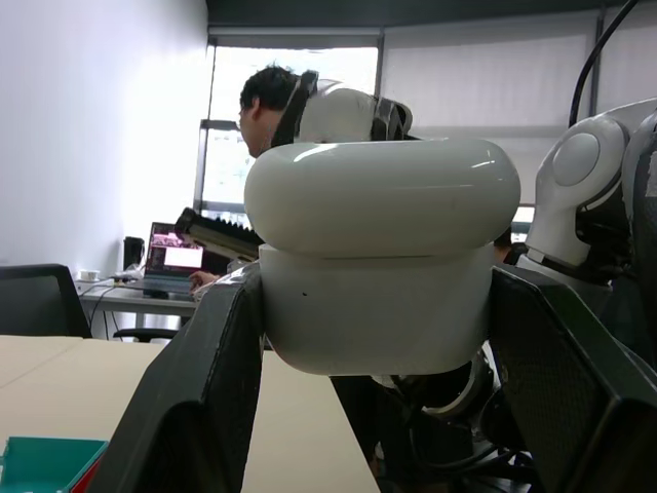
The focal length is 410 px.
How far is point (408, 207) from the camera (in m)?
0.077
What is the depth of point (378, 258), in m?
0.085
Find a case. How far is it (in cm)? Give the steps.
Location: (379, 269)
Edges: (259, 260), (492, 256)
Span in the image = √((492 - 259)² + (260 - 256)²) = 233 px
Real span ≈ 5.2 cm
Depth = focal length × real span / span in the image = 410 × 5.2 / 233 = 9.2 cm
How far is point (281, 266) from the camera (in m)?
0.089
